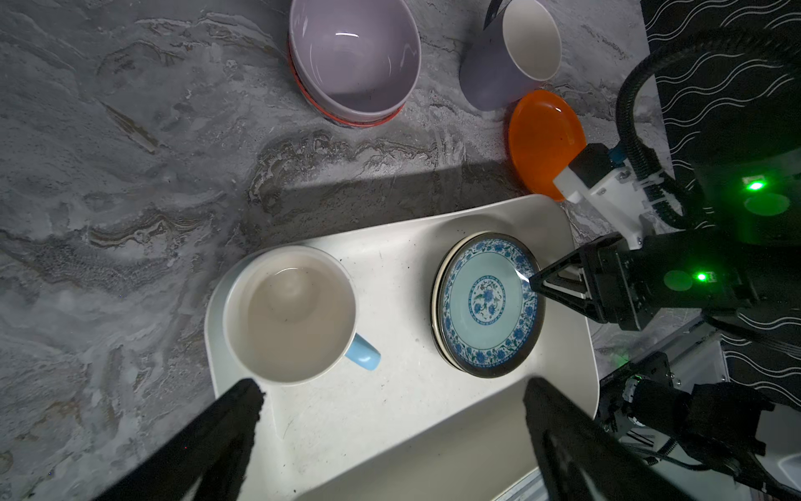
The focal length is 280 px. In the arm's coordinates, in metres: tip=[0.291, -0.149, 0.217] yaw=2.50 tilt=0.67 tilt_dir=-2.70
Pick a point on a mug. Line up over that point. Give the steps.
Mug: at (290, 308)
Going straight down, the gripper lands at: (331, 324)
Offset right in the image: about -0.029 m
Offset up in the image: about 0.005 m
Image right, in the arm's axes = (cos(yaw), sin(yaw)) = (cos(2.50), sin(2.50)) = (-0.801, 0.598)
Image up, in the arm's axes = (-sin(yaw), cos(yaw)) = (-0.598, -0.801)
Move = offset right * image right + offset up * image up = -0.029 * (-0.801, 0.598) + 0.005 * (-0.598, -0.801) = (0.020, -0.021) m
Target = tip + move = (0.291, -0.149) + (0.020, -0.021) = (0.311, -0.170) m
Length of the move = sqrt(0.020^2 + (-0.021)^2) = 0.029 m
Lined up before the move (within 0.02 m)? 0.029 >= 0.02, so no
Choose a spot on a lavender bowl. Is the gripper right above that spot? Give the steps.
Lavender bowl: at (354, 40)
Going straight down, the gripper lands at: (331, 324)
Offset right in the image: about 0.022 m
Offset up in the image: about 0.254 m
Image right, in the arm's axes = (cos(yaw), sin(yaw)) = (cos(2.50), sin(2.50)) = (-0.801, 0.598)
Image up, in the arm's axes = (-sin(yaw), cos(yaw)) = (-0.598, -0.801)
Move = offset right * image right + offset up * image up = 0.022 * (-0.801, 0.598) + 0.254 * (-0.598, -0.801) = (-0.170, -0.190) m
Target = tip + move = (0.291, -0.149) + (-0.170, -0.190) = (0.121, -0.339) m
Length of the move = sqrt((-0.170)^2 + (-0.190)^2) = 0.255 m
Lined up (within 0.02 m)? 0.255 >= 0.02, so no
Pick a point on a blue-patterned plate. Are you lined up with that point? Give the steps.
Blue-patterned plate: at (490, 312)
Going straight down, the gripper lands at: (331, 324)
Offset right in the image: about 0.193 m
Offset up in the image: about -0.007 m, after correcting for the viewing angle (in raw pixels, the point is above the landing spot)
Image right, in the arm's axes = (cos(yaw), sin(yaw)) = (cos(2.50), sin(2.50)) = (-0.801, 0.598)
Image up, in the arm's axes = (-sin(yaw), cos(yaw)) = (-0.598, -0.801)
Move = offset right * image right + offset up * image up = 0.193 * (-0.801, 0.598) + (-0.007) * (-0.598, -0.801) = (-0.150, 0.121) m
Target = tip + move = (0.291, -0.149) + (-0.150, 0.121) = (0.141, -0.028) m
Length of the move = sqrt((-0.150)^2 + 0.121^2) = 0.193 m
Lined up (within 0.02 m)? 0.193 >= 0.02, so no
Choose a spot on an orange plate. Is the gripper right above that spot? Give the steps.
Orange plate: at (546, 132)
Going straight down, the gripper lands at: (331, 324)
Offset right in the image: about 0.325 m
Offset up in the image: about 0.229 m
Image right, in the arm's axes = (cos(yaw), sin(yaw)) = (cos(2.50), sin(2.50)) = (-0.801, 0.598)
Image up, in the arm's axes = (-sin(yaw), cos(yaw)) = (-0.598, -0.801)
Move = offset right * image right + offset up * image up = 0.325 * (-0.801, 0.598) + 0.229 * (-0.598, -0.801) = (-0.397, 0.011) m
Target = tip + move = (0.291, -0.149) + (-0.397, 0.011) = (-0.106, -0.138) m
Length of the move = sqrt((-0.397)^2 + 0.011^2) = 0.397 m
Lined up (within 0.02 m)? 0.397 >= 0.02, so no
